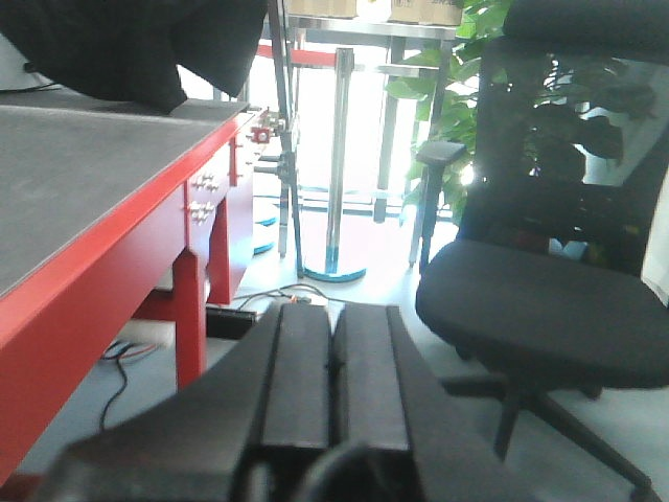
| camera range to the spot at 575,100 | 124.3 centimeters. |
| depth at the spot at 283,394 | 8.2 centimeters. |
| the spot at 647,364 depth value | 87.5 centimeters. |
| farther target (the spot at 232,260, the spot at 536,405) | The spot at 536,405. |
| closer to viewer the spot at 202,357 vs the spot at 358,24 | The spot at 202,357. |
